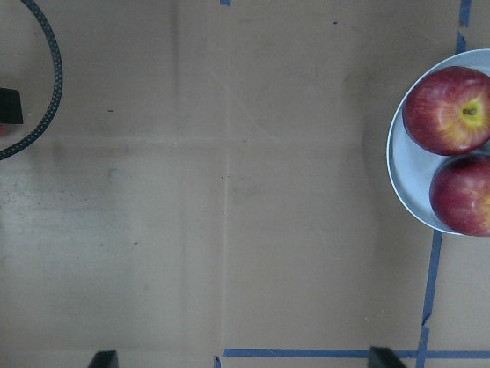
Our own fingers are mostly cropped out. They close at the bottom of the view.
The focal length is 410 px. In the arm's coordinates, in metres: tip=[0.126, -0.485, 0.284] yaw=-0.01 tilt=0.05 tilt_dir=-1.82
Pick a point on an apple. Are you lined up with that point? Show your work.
Apple: at (446, 110)
Spot straight below the gripper: (225, 228)
Gap right in the image ≈ 0.190 m
Gap up in the image ≈ 0.114 m
Image right, in the arm's axes = (cos(yaw), sin(yaw)) = (cos(-0.01), sin(-0.01)) = (1.000, -0.010)
Image up, in the arm's axes = (-sin(yaw), cos(yaw)) = (0.010, 1.000)
Move = gap right * image right + gap up * image up = 0.190 * (1.000, -0.010) + 0.114 * (0.010, 1.000) = (0.191, 0.112) m
Goal = tip + move = (0.126, -0.485) + (0.191, 0.112) = (0.317, -0.373) m
Length of the move = sqrt(0.191^2 + 0.112^2) = 0.221 m
Lined up (within 0.02 m)? 0.221 >= 0.02, so no
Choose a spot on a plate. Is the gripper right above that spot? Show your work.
Plate: at (413, 166)
Spot straight below the gripper: (225, 228)
Gap right in the image ≈ 0.194 m
Gap up in the image ≈ 0.064 m
Image right, in the arm's axes = (cos(yaw), sin(yaw)) = (cos(-0.01), sin(-0.01)) = (1.000, -0.010)
Image up, in the arm's axes = (-sin(yaw), cos(yaw)) = (0.010, 1.000)
Move = gap right * image right + gap up * image up = 0.194 * (1.000, -0.010) + 0.064 * (0.010, 1.000) = (0.195, 0.062) m
Goal = tip + move = (0.126, -0.485) + (0.195, 0.062) = (0.321, -0.423) m
Length of the move = sqrt(0.195^2 + 0.062^2) = 0.205 m
Lined up (within 0.02 m)? 0.205 >= 0.02, so no
